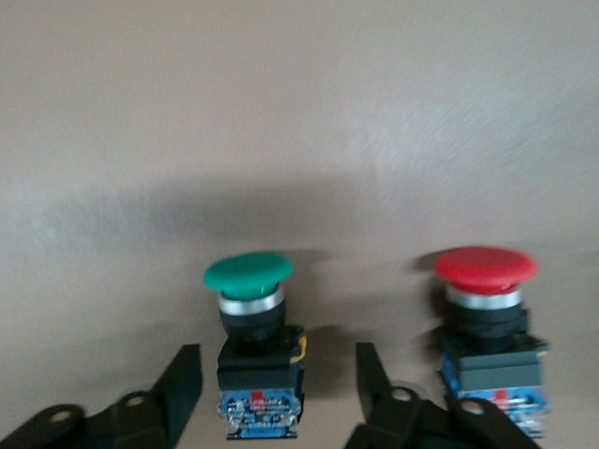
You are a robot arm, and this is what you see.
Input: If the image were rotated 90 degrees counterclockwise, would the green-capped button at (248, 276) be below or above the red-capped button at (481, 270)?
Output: below
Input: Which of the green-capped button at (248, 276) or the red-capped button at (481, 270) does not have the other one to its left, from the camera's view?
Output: the green-capped button
